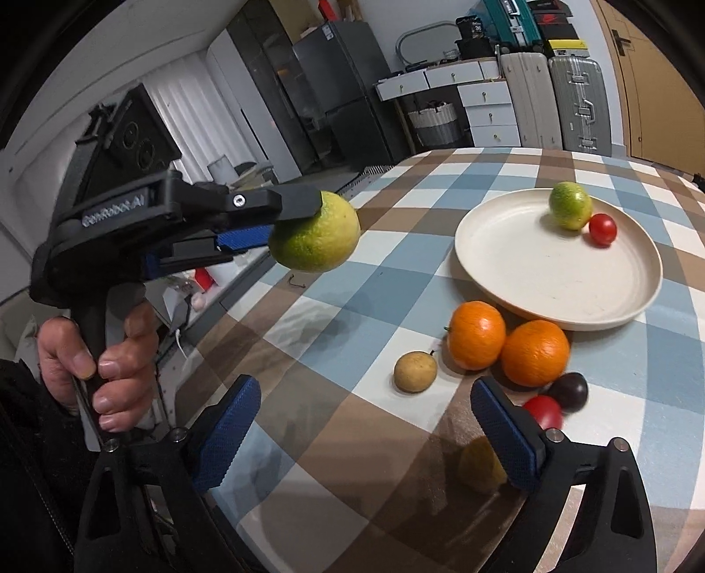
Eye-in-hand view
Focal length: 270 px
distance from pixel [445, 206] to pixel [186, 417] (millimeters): 401
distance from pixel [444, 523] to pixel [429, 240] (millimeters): 263
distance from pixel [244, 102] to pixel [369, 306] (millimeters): 3583
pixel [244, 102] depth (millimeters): 2371
